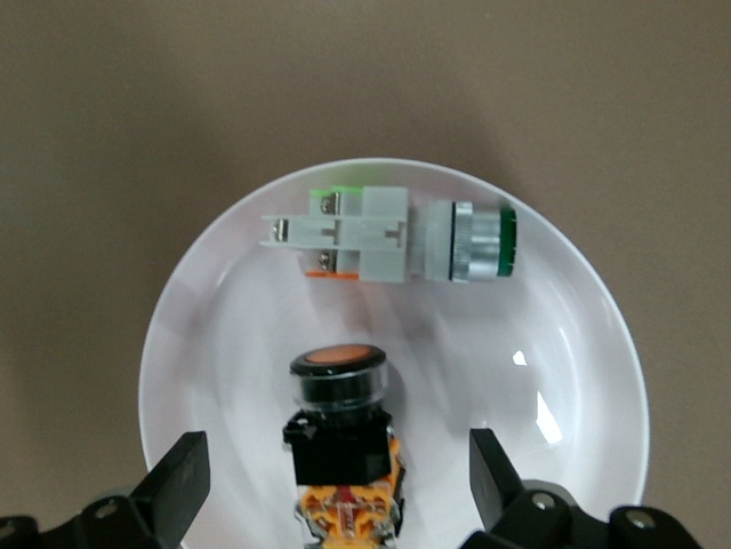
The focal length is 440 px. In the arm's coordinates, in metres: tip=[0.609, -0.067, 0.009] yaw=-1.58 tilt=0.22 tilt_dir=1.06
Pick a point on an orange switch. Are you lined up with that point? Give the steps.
Orange switch: pixel (339, 435)
Spot straight below the gripper: (339, 437)
Gap right in the picture ≈ 0.004 m
Gap up in the picture ≈ 0.006 m
Picture right, in the arm's axes = (cos(yaw), sin(yaw)) = (cos(-1.58), sin(-1.58)) = (-0.009, -1.000)
Picture up, in the arm's axes = (-sin(yaw), cos(yaw)) = (1.000, -0.009)
Move = gap right · picture right + gap up · picture up = 0.004 · (-0.009, -1.000) + 0.006 · (1.000, -0.009) = (0.006, -0.004) m
Target = tip + move = (0.609, -0.067) + (0.006, -0.004) = (0.615, -0.071) m
Length of the move = √(0.006² + (-0.004)²) = 0.007 m
Lined up (within 0.02 m)? 0.007 < 0.02, so yes
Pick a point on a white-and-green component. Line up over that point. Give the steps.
White-and-green component: pixel (388, 235)
Spot straight below the gripper: (339, 437)
Gap right in the picture ≈ 0.022 m
Gap up in the picture ≈ 0.072 m
Picture right, in the arm's axes = (cos(yaw), sin(yaw)) = (cos(-1.58), sin(-1.58)) = (-0.009, -1.000)
Picture up, in the arm's axes = (-sin(yaw), cos(yaw)) = (1.000, -0.009)
Move = gap right · picture right + gap up · picture up = 0.022 · (-0.009, -1.000) + 0.072 · (1.000, -0.009) = (0.072, -0.023) m
Target = tip + move = (0.609, -0.067) + (0.072, -0.023) = (0.681, -0.090) m
Length of the move = √(0.072² + (-0.023)²) = 0.076 m
Lined up before moving (within 0.02 m)? 0.076 ≥ 0.02, so no
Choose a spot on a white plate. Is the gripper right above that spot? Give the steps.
White plate: pixel (548, 378)
Spot straight below the gripper: (339, 437)
Gap right in the picture ≈ 0.077 m
Gap up in the picture ≈ 0.022 m
Picture right, in the arm's axes = (cos(yaw), sin(yaw)) = (cos(-1.58), sin(-1.58)) = (-0.009, -1.000)
Picture up, in the arm's axes = (-sin(yaw), cos(yaw)) = (1.000, -0.009)
Move = gap right · picture right + gap up · picture up = 0.077 · (-0.009, -1.000) + 0.022 · (1.000, -0.009) = (0.021, -0.077) m
Target = tip + move = (0.609, -0.067) + (0.021, -0.077) = (0.630, -0.144) m
Length of the move = √(0.021² + (-0.077)²) = 0.080 m
Lined up (within 0.02 m)? 0.080 ≥ 0.02, so no
